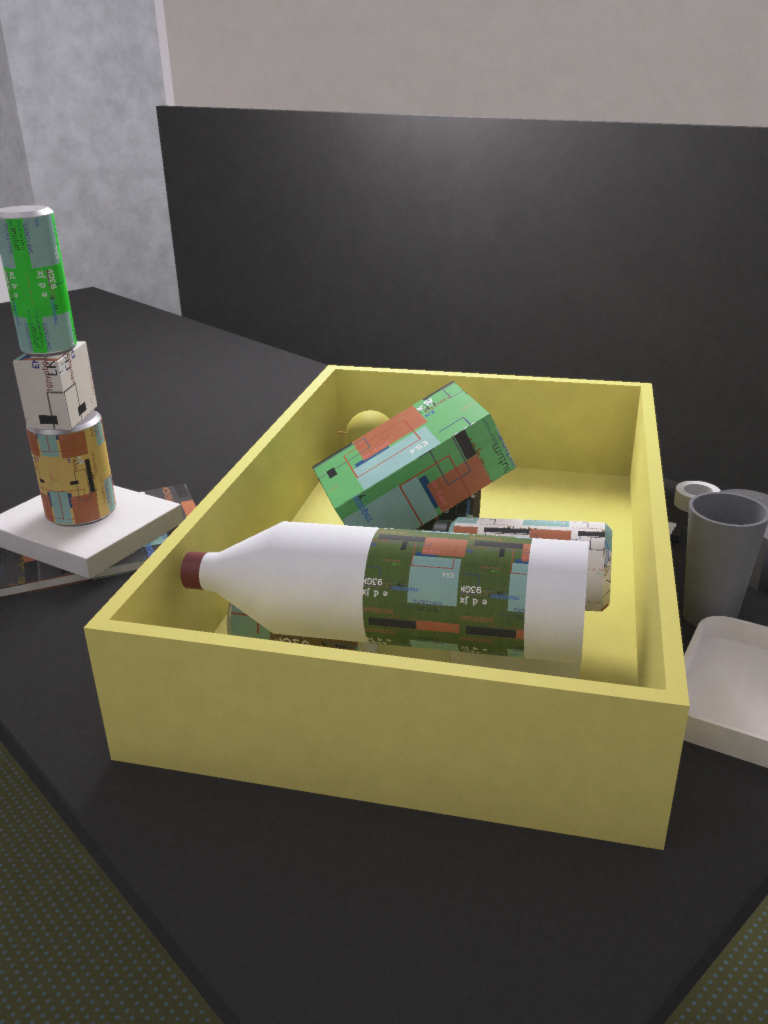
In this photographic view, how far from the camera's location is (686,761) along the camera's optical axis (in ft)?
2.123

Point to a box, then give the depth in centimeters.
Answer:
[56, 388], 84.8 centimeters

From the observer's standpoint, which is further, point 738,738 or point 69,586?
point 69,586

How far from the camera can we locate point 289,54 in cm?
482.7

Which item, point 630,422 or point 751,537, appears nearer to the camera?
point 751,537

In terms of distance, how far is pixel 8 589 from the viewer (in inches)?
34.03

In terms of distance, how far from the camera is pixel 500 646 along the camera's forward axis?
618mm

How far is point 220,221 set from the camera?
6.656ft

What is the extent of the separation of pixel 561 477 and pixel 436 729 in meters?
0.575

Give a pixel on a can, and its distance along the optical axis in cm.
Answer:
(73, 472), 89.1 cm

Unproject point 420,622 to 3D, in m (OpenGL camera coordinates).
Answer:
(0.026, -0.078, -0.621)

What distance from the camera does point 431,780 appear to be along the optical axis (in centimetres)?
59.4

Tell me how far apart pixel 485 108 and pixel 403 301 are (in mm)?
3028

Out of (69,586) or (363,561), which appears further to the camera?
(69,586)

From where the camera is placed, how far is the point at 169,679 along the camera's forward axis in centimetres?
60.8

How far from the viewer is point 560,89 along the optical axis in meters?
3.968

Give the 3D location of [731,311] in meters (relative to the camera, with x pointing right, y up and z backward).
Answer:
(0.476, 0.275, -1.197)

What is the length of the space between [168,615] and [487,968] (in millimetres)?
357

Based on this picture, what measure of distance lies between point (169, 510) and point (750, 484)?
822 millimetres
